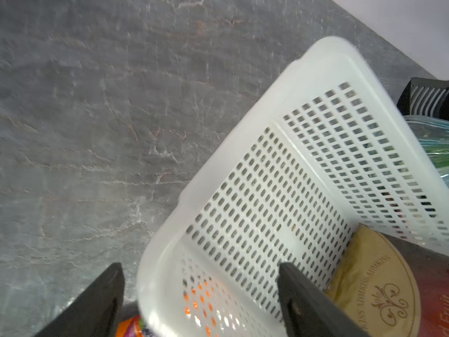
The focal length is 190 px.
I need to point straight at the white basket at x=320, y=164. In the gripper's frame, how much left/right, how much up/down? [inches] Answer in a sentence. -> It's 6.1 inches to the right and 0.9 inches down in the gripper's frame.
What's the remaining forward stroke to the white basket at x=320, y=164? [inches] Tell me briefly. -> Approximately 6.1 inches.
